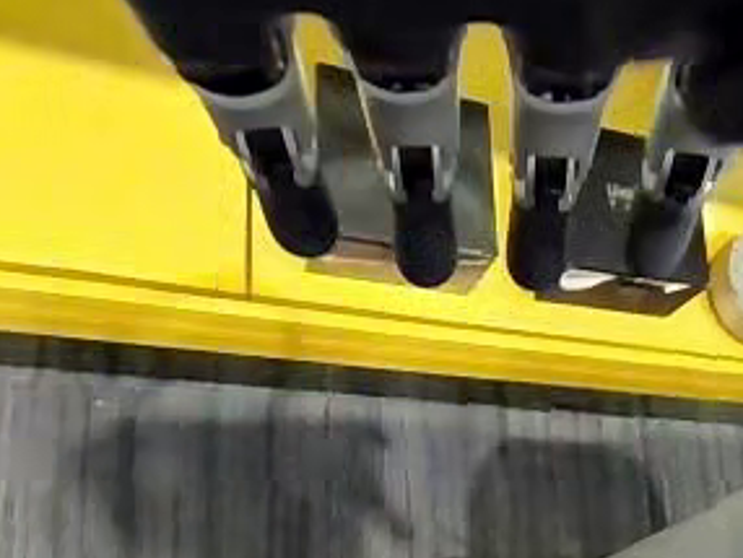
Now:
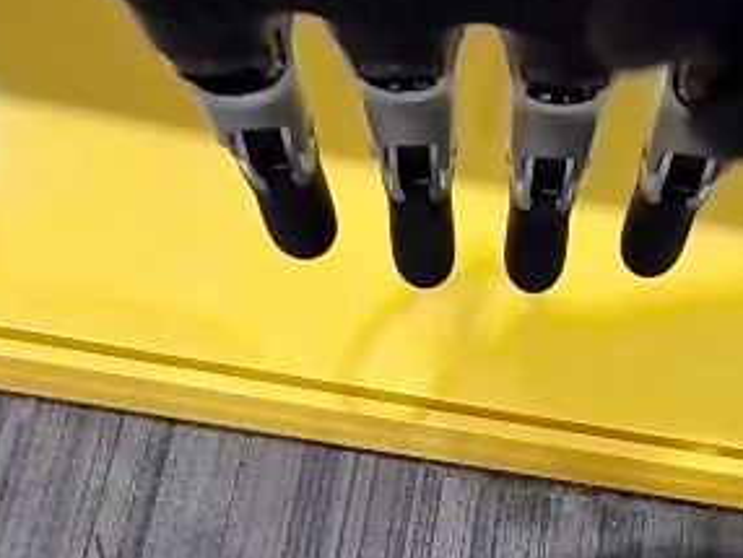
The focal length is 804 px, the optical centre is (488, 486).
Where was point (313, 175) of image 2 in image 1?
on the gripper
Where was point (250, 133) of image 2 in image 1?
on the gripper
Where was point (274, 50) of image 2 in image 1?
on the gripper
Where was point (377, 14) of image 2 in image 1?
on the gripper
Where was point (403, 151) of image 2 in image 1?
on the gripper
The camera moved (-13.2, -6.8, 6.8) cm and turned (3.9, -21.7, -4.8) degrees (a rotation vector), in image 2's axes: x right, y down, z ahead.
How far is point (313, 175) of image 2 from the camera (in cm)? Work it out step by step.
In image 1: it moves with the camera, so can't triangulate
Estimated depth ≈ 14.3 cm
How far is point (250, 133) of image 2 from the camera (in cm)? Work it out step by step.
In image 1: it moves with the camera, so can't triangulate
Estimated depth ≈ 12.7 cm
